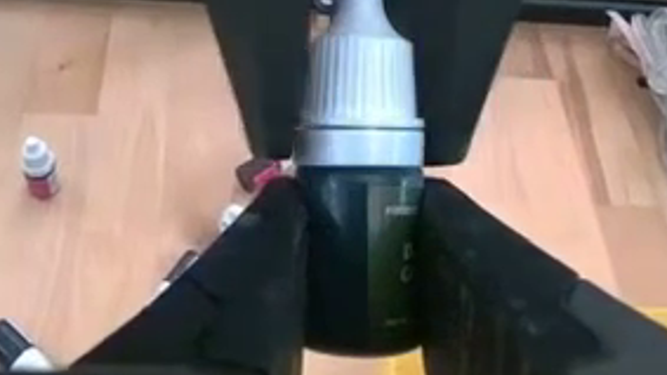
From the lens, the point at (x=248, y=354) is about 6.5 cm away.
The segment joining the point at (x=22, y=79) and the point at (x=550, y=86) has a length of 37.8 cm.
Along the camera's viewing axis, the point at (x=430, y=354) is 9.8 cm out.
From the look of it, the point at (x=177, y=38) is 54.0 cm from the camera.
The distance between the lens and the point at (x=550, y=86) is 57.1 cm.
Taking depth into account, the point at (x=354, y=265) and the point at (x=430, y=354) are 1.4 cm apart.
Looking at the point at (x=354, y=265) and the point at (x=22, y=79), what sits nearer the lens is the point at (x=354, y=265).
The picture puts the point at (x=484, y=147) at a depth of 53.3 cm.
